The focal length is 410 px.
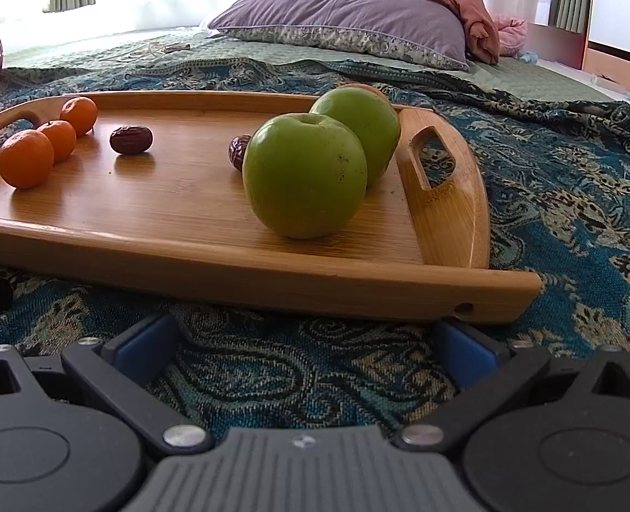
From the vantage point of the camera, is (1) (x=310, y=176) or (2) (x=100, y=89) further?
(2) (x=100, y=89)

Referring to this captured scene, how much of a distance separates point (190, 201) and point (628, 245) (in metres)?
0.282

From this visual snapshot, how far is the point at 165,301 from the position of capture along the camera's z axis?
158mm

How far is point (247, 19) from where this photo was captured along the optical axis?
922 millimetres

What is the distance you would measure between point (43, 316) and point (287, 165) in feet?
0.396

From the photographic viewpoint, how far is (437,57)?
76.6 centimetres

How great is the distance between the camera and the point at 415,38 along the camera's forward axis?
78.9cm

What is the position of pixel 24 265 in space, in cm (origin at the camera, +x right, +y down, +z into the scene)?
(-13.5, 0.7, 15.5)

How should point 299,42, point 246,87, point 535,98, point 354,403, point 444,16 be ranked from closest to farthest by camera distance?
point 354,403 → point 246,87 → point 535,98 → point 444,16 → point 299,42

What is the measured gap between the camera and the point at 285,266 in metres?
0.144

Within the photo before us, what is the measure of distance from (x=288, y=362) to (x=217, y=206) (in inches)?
4.14

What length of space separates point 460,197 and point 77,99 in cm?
30.1

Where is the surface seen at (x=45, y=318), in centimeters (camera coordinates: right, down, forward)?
(-10.9, 2.8, 13.9)

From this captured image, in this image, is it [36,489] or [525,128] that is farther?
[525,128]

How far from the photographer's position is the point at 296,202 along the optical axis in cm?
16.8

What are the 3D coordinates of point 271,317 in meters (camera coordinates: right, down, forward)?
(-0.017, 0.024, 0.158)

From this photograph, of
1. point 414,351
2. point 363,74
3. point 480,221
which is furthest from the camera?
point 363,74

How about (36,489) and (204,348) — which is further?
(204,348)

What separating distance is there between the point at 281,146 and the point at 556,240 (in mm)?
155

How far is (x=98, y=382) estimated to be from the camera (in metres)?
0.070

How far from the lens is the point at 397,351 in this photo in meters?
0.146

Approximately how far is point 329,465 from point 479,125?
39.7cm

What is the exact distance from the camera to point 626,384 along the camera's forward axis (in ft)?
0.212
